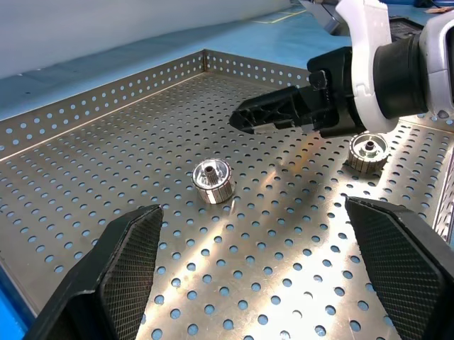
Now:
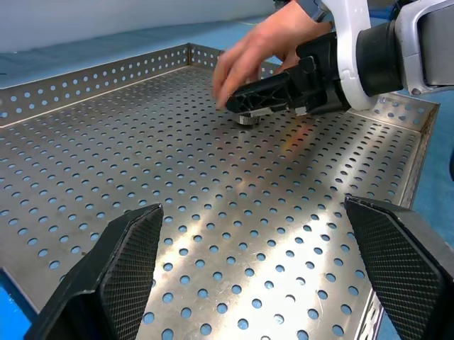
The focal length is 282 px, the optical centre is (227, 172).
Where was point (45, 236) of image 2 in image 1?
[69, 262]
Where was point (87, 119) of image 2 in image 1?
[107, 136]
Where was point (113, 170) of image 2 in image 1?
[133, 189]
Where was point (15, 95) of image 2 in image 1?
[38, 117]
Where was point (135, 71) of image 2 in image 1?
[151, 83]
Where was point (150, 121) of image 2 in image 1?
[168, 135]
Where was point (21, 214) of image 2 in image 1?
[47, 240]
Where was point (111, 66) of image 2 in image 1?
[128, 80]
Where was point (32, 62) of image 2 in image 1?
[55, 78]
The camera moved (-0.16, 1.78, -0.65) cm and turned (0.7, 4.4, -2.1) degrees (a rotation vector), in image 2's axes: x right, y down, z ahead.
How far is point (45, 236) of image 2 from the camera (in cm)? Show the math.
Match in image 1: (69, 262)
Lens distortion: small
Without the rotation = (69, 262) rotated by (-0.7, -4.4, 2.1) degrees = (35, 264)
Disparity in y = 264 - 236 = 28 px
Pixels from centre = 264 - 172 = 92 px
Depth = (focal length * move down - pixels from centre * move ahead) / disparity = (282 * 1.78 - 92 * (-0.65)) / 28 = (501.96 - (-59.8)) / 28 = 561.76 / 28 = 20.1 cm
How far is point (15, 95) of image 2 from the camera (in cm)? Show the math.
Match in image 1: (38, 117)
Lens distortion: too large to triangulate
Depth: about 31.0 cm
